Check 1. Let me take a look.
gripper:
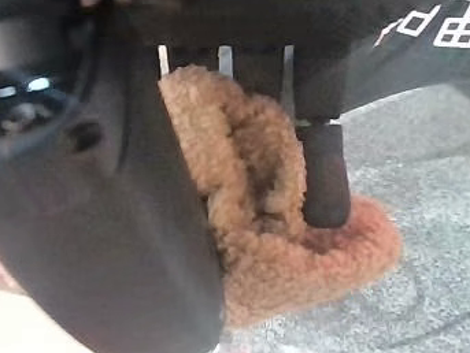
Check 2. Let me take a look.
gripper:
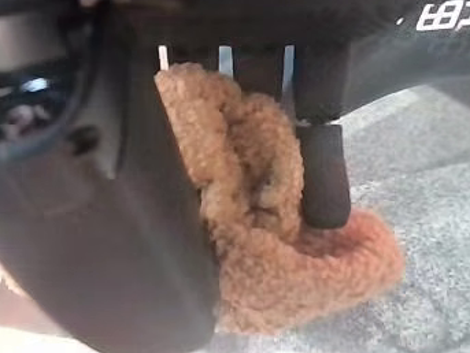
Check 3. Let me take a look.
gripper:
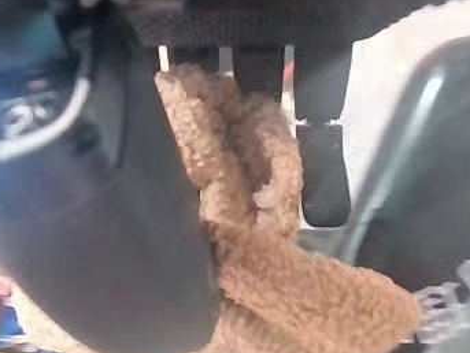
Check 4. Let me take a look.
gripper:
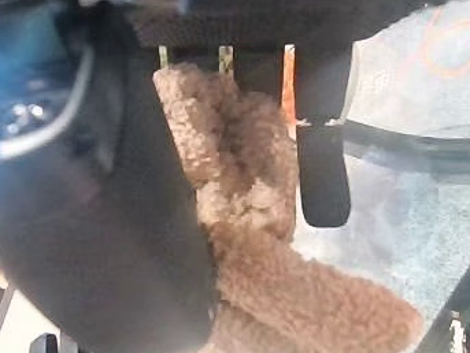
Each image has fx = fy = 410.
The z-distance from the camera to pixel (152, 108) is 6 cm.
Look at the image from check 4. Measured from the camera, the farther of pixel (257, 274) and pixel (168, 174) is pixel (257, 274).
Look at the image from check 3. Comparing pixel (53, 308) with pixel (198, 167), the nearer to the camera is pixel (53, 308).
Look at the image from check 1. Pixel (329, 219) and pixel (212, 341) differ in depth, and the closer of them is pixel (212, 341).
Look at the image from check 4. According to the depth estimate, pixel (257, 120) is 11 cm from the camera.
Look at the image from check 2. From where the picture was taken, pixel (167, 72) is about 10 cm away.
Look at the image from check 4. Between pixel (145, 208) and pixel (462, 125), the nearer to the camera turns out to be pixel (145, 208).
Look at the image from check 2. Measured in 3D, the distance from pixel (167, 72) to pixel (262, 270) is 5 cm.
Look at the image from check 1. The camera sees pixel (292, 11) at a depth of 6 cm.
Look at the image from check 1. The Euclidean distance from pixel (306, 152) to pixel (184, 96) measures 3 cm.
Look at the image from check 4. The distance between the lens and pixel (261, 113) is 11 cm.
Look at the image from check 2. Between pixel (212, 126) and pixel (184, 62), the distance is 3 cm.
